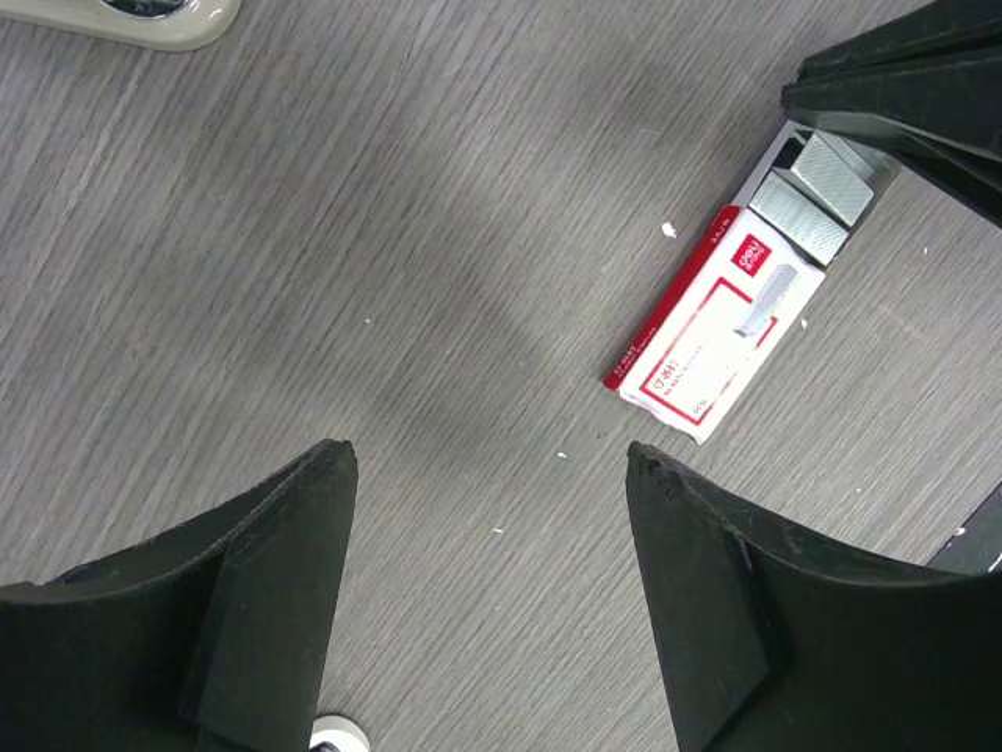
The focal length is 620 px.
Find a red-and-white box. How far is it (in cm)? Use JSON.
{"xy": [746, 285], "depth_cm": 18.9}
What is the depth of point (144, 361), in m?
0.173
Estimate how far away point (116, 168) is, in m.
0.157
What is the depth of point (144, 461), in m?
0.182
